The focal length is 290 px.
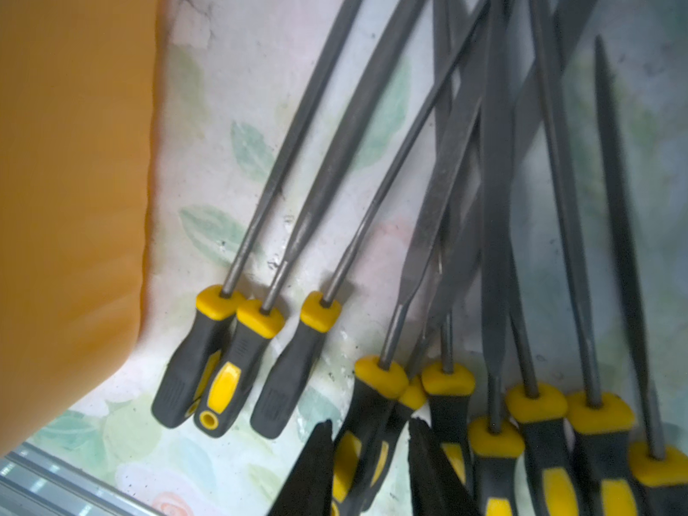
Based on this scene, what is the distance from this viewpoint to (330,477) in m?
0.078

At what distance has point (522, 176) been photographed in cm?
8.1

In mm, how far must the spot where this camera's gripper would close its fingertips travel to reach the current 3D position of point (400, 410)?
14

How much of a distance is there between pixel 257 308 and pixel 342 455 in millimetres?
54

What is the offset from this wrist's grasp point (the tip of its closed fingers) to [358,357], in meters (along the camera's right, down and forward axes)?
(-0.001, -0.017, 0.015)

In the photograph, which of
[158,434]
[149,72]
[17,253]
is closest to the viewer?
[17,253]

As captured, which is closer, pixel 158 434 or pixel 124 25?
pixel 124 25

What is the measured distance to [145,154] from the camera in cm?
10.5

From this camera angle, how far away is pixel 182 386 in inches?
4.41

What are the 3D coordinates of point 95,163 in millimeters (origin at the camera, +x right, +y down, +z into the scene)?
(-71, -25, 88)

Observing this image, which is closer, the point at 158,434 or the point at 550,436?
the point at 550,436

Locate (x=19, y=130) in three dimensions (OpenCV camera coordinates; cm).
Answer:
(-7.1, -2.6, 6.9)

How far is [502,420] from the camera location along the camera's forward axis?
94 millimetres

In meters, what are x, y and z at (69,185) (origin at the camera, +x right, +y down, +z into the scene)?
(-0.073, -0.018, 0.082)

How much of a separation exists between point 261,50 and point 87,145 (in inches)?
2.16

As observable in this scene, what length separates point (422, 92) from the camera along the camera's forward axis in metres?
0.082

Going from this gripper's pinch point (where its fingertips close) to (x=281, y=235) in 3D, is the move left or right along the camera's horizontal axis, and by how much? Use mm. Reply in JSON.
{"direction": "left", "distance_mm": 29}

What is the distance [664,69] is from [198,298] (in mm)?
147

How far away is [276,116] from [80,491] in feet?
0.793

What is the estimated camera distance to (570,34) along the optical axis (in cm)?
7.0

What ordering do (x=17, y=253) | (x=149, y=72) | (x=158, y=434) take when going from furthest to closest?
(x=158, y=434) > (x=149, y=72) > (x=17, y=253)

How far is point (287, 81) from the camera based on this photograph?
92mm

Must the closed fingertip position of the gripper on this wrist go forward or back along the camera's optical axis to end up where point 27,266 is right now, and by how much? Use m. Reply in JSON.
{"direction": "back", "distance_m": 0.018}

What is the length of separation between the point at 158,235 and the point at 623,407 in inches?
6.70

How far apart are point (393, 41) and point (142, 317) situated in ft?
0.458

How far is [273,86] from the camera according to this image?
93 mm

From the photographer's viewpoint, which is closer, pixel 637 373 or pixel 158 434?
pixel 637 373
